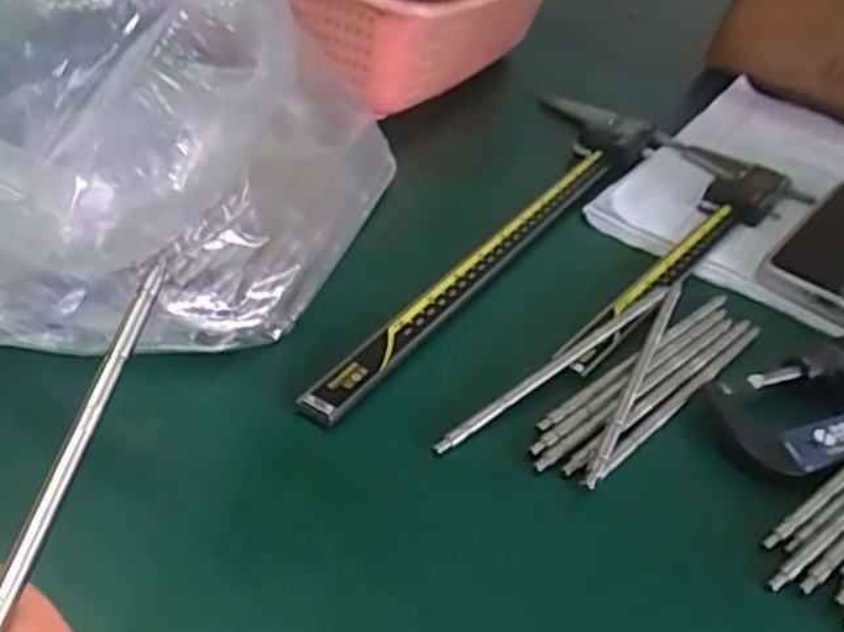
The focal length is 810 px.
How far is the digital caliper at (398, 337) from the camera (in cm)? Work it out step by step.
Endpoints: (321, 424), (630, 118)
Physical size ≈ 22.5 cm
Apparent size = √((630 - 321)² + (424 - 118)²) = 435 px
Depth = focal length × physical size / apparent size = 810 × 22.5 / 435 = 41.9 cm
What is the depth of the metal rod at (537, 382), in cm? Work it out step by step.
Endpoints: (434, 452), (667, 289)
Physical size ≈ 11.9 cm
Apparent size = √((667 - 434)² + (452 - 289)²) = 284 px
Depth = focal length × physical size / apparent size = 810 × 11.9 / 284 = 33.9 cm
